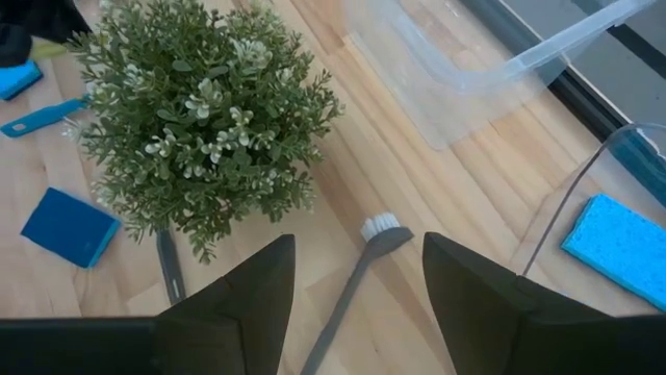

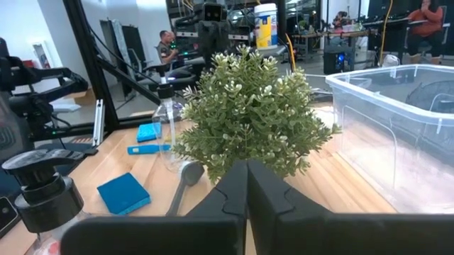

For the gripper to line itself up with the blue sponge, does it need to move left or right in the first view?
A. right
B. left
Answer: A. right
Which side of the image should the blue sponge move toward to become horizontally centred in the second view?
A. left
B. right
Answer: B. right
